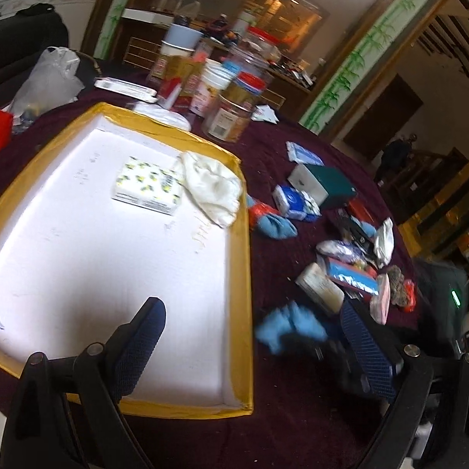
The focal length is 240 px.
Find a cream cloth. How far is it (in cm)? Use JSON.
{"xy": [210, 187], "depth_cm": 27.7}
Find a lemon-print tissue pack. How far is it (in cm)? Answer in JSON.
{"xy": [146, 185], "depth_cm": 22.5}
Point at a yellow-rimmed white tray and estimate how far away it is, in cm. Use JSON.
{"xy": [241, 260], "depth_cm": 22.7}
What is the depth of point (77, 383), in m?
0.048
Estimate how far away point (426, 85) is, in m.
3.168
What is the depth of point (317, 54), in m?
1.083
